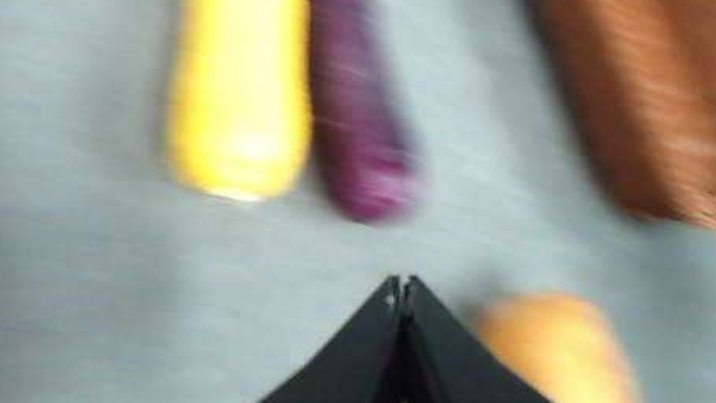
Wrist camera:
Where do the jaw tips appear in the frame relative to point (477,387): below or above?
The jaw tips appear above point (477,387) in the frame.

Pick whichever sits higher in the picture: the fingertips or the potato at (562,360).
The fingertips are higher in the picture.

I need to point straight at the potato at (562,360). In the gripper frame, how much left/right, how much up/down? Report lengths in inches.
Go 2.4 inches right and 3.7 inches down.

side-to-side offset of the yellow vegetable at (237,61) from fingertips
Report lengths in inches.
Something like 2.4 inches left.

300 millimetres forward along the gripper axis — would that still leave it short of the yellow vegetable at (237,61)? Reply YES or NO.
NO.

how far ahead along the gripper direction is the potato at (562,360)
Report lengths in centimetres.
Still 11.0 centimetres.

